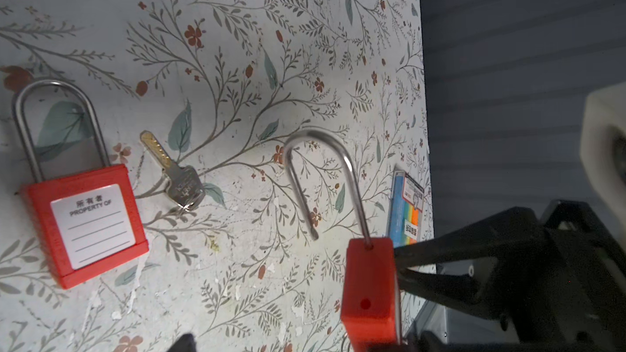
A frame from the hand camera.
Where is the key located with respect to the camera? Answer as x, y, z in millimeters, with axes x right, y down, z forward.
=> (-76, 7, 190)
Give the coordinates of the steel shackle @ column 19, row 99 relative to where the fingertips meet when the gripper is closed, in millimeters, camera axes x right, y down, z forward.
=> (-126, -84, 37)
